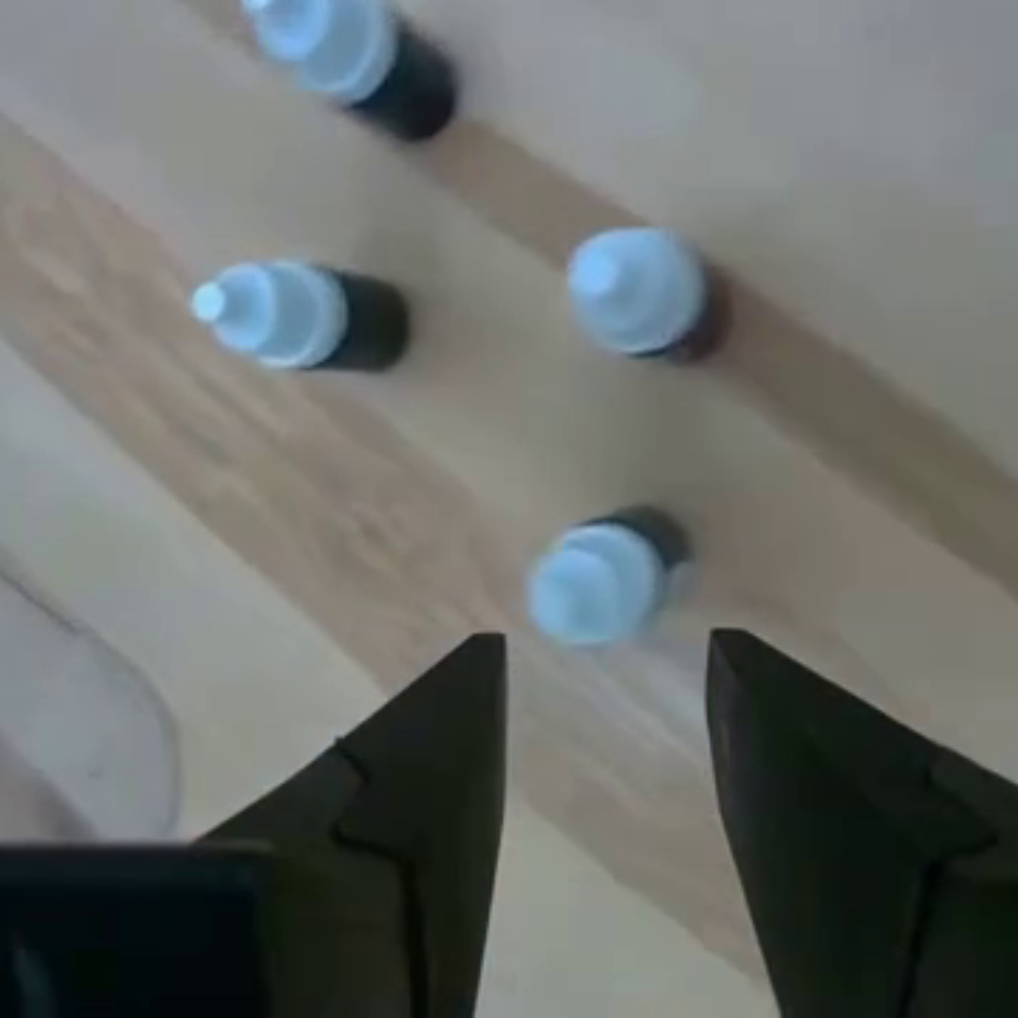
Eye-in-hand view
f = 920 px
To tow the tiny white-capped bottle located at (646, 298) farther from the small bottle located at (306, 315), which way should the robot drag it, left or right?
right
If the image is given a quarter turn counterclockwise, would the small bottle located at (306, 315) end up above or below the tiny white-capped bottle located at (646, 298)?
below
